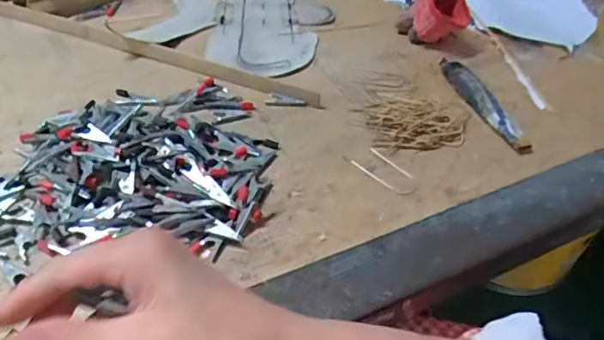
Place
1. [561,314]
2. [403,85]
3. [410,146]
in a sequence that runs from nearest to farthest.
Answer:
[410,146] → [403,85] → [561,314]

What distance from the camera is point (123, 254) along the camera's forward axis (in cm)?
21.4

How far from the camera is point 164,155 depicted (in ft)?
1.382

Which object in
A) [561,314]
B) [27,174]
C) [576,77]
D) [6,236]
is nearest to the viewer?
[6,236]

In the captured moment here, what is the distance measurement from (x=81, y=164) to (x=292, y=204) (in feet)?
0.606

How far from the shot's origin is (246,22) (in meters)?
0.645

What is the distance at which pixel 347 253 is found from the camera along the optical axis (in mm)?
394

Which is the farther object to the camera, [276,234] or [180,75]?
[180,75]

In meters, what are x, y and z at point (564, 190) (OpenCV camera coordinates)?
(0.244, 0.019, 0.458)

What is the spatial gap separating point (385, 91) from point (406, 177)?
0.429ft

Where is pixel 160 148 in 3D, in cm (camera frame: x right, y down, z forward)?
(-12.2, -1.9, 42.5)

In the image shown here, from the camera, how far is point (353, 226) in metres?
0.415

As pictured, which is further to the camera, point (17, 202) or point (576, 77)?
point (576, 77)

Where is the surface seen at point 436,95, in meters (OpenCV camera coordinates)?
(0.149, -0.082, 0.547)

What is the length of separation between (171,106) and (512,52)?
430 millimetres

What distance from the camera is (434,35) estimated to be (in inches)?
24.04

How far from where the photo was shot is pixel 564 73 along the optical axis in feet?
2.027

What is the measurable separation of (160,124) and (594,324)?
3.634ft

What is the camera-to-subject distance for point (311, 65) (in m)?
0.581

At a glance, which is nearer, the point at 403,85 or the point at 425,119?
the point at 425,119

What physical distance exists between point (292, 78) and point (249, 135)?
0.362ft

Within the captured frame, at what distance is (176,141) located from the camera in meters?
0.454

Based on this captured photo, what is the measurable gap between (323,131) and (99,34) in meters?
0.299
